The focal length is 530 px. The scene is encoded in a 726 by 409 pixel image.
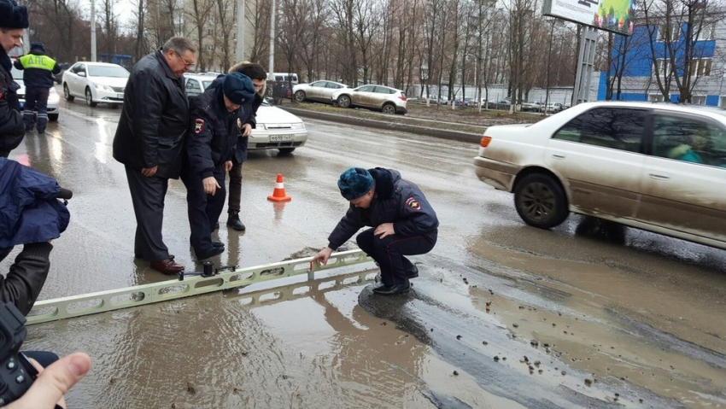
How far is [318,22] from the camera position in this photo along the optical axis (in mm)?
41562

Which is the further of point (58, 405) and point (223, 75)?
point (223, 75)

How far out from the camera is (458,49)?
149 feet

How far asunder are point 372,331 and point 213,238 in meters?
2.54

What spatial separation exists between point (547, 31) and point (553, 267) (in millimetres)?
40003

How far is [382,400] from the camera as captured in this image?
2977 mm

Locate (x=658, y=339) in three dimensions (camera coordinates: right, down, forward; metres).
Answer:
(2.16, 0.99, 3.84)

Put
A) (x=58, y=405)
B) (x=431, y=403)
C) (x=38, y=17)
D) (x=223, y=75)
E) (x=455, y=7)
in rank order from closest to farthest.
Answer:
(x=58, y=405)
(x=431, y=403)
(x=223, y=75)
(x=455, y=7)
(x=38, y=17)

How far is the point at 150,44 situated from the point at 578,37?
4869cm

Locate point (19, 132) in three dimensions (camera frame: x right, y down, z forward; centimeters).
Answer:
(-252, -53, 386)

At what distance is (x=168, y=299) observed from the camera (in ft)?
13.3

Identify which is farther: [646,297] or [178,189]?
[178,189]

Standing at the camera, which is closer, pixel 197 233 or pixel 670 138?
pixel 197 233

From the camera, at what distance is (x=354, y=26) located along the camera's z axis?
4297cm

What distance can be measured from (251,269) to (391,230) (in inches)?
48.3

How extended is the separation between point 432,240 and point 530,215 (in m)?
2.90

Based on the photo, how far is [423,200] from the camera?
4.13m

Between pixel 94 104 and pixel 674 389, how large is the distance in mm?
20455

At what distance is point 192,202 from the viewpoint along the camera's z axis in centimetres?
468

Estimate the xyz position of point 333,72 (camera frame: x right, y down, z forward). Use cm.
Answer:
(-361, -1621, 6431)

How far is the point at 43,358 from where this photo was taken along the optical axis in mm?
1747

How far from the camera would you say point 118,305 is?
3852mm

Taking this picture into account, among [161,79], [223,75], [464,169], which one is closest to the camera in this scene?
[161,79]
